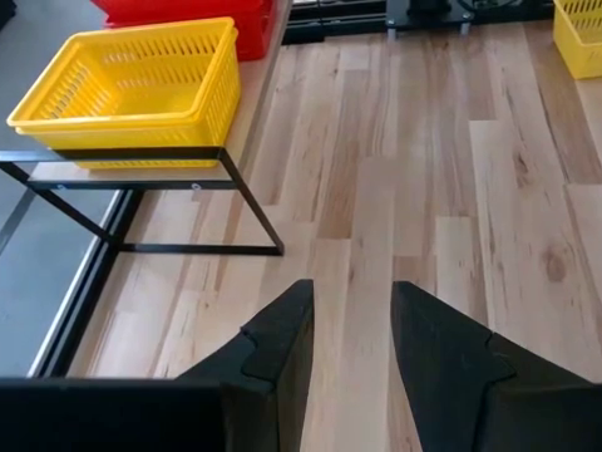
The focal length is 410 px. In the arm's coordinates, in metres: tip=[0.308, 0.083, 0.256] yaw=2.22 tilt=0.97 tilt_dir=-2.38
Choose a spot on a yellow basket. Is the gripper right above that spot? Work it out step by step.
Yellow basket: at (137, 87)
Where the gripper would land: (395, 443)
Error right in the image ≈ -0.204 m
Error up in the image ≈ 0.282 m
Image right, in the arm's axes = (cos(yaw), sin(yaw)) = (cos(2.22), sin(2.22)) = (-0.605, 0.797)
Image up, in the arm's axes = (-sin(yaw), cos(yaw)) = (-0.797, -0.605)
Move = error right × image right + error up × image up = -0.204 × (-0.605, 0.797) + 0.282 × (-0.797, -0.605) = (-0.101, -0.333) m
New position = tip + move = (0.308, 0.083) + (-0.101, -0.333) = (0.207, -0.250) m
Distance to move = √((-0.101)² + (-0.333)²) = 0.348 m
Lined up (within 0.02 m)? 0.348 ≥ 0.02, so no
